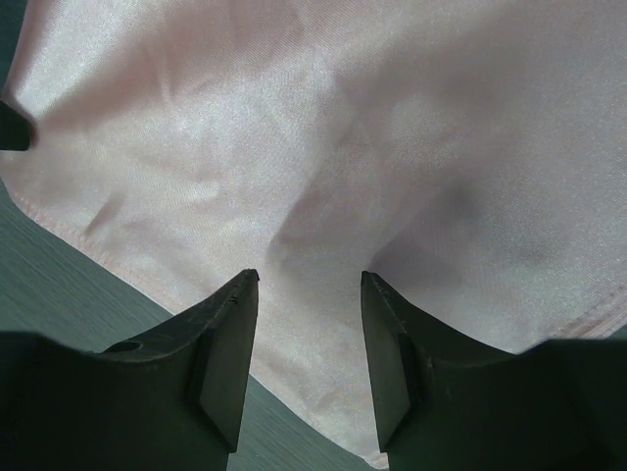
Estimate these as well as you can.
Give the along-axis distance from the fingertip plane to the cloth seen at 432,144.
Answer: 23 millimeters
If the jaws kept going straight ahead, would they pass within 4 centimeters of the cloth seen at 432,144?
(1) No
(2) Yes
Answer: (1)
